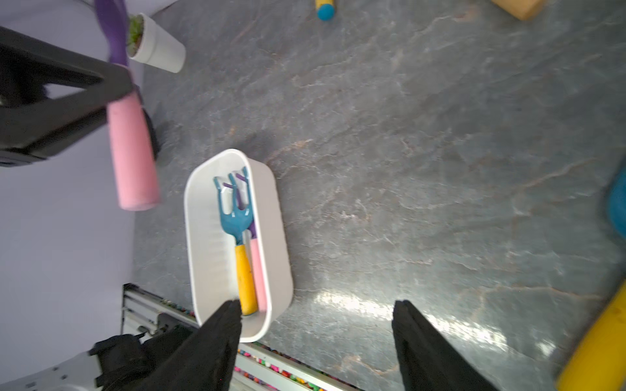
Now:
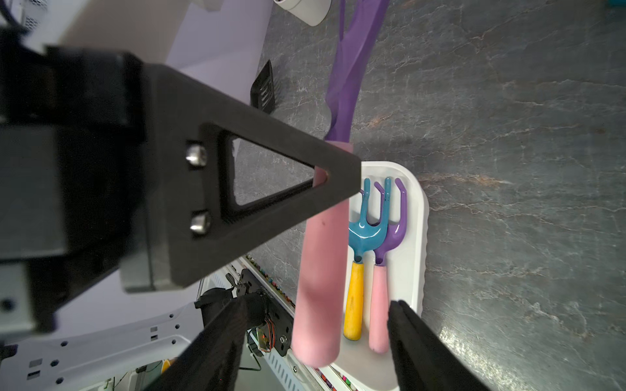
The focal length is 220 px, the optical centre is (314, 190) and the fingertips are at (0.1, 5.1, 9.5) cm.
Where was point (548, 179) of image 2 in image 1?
[327, 128]
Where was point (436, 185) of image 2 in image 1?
[277, 160]
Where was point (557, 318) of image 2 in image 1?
[354, 215]
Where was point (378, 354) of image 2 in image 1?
[264, 311]
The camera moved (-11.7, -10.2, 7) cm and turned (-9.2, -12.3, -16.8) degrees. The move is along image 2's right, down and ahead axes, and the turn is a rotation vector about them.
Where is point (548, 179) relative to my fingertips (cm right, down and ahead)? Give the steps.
Same point in image 1: (327, 128)
Lens distortion: small
With the camera's turn undone = (327, 128) rotated by (9.2, 12.3, 16.8) degrees = (403, 99)
Parallax in x = 403 − 548 = -145 px
Pixels from centre = 403 − 314 = 89 px
Depth = (focal length × move right − pixels from centre × move ahead) / parallax = (220 × (-11.7) − 89 × 7) / (-145) = (-2574 − 623) / (-145) = -3197 / (-145) = 22.0 cm
Right of the camera ≈ 23.6 cm
Down from the camera ≈ -1.0 cm
From the fingertips = (right, down, depth) − fingertips = (23.6, -1.0, 22.0) − (0.1, 5.1, 9.5) = (23.5, -6.1, 12.5) cm
Would closing now pinch that exact spot? no
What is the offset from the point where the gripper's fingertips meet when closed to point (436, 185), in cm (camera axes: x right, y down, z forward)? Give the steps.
Same point in image 1: (277, 160)
Lens distortion: small
With the camera's turn undone = (277, 160) rotated by (9.2, 12.3, 16.8) degrees = (339, 121)
Parallax in x = 339 − 436 = -97 px
Pixels from centre = 339 − 314 = 25 px
Depth = (focal length × move right − pixels from centre × move ahead) / parallax = (220 × (-11.7) − 25 × 7) / (-97) = (-2574 − 175) / (-97) = -2749 / (-97) = 28.3 cm
Right of the camera = (x − centre x) × depth / focal length = (436 − 314) × 28.3 / 220 = 15.7 cm
Down from the camera = (y − centre y) × depth / focal length = (185 − 190) × 28.3 / 220 = -0.6 cm
From the fingertips = (right, down, depth) − fingertips = (15.7, -0.6, 28.3) − (0.1, 5.1, 9.5) = (15.6, -5.7, 18.8) cm
Would closing now pinch that exact spot? no
